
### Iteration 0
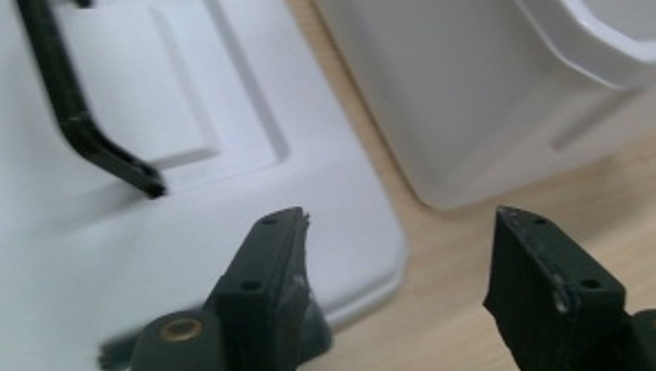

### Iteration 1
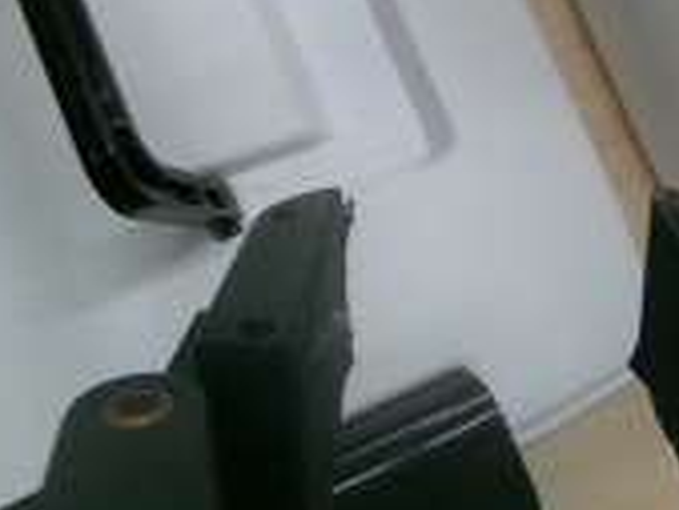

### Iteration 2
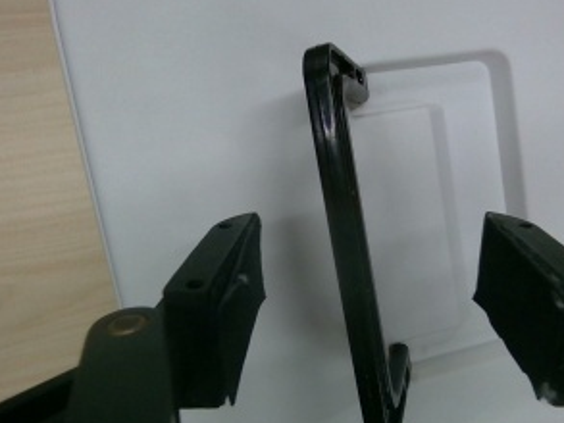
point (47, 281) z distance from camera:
0.27 m.
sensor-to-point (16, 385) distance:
0.28 m.
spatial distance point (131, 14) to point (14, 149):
0.17 m.
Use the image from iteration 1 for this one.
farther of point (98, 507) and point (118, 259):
Point (118, 259).
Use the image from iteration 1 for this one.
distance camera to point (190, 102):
0.19 m.
